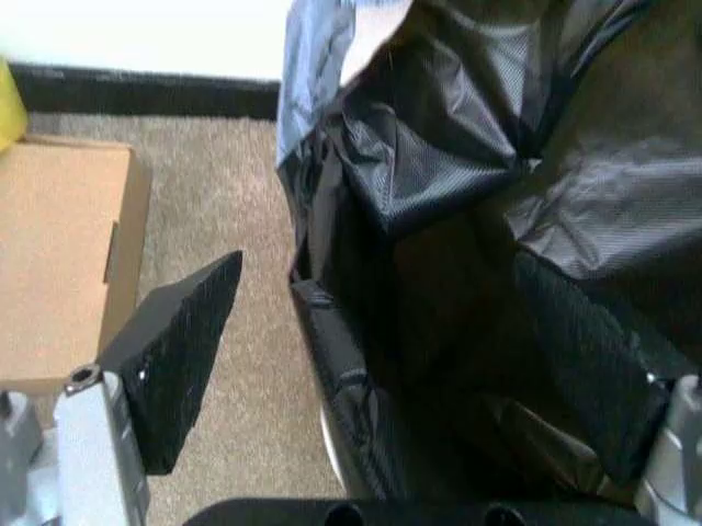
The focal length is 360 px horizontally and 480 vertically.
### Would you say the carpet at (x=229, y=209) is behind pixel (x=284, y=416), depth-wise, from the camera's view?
yes

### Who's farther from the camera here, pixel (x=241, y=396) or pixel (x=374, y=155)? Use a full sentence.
Between pixel (x=241, y=396) and pixel (x=374, y=155), the more distant from the lens is pixel (x=241, y=396).

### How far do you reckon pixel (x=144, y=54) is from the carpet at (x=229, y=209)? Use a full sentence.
Between pixel (x=144, y=54) and the carpet at (x=229, y=209), the distance is 0.158 m.

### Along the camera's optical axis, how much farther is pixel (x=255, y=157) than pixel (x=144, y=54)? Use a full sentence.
The depth of pixel (x=255, y=157) exceeds that of pixel (x=144, y=54) by 0.072 m.

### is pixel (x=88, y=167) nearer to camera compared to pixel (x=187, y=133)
yes

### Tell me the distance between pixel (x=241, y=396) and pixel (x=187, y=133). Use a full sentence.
The estimated distance from pixel (x=187, y=133) to pixel (x=241, y=396) is 0.268 m.

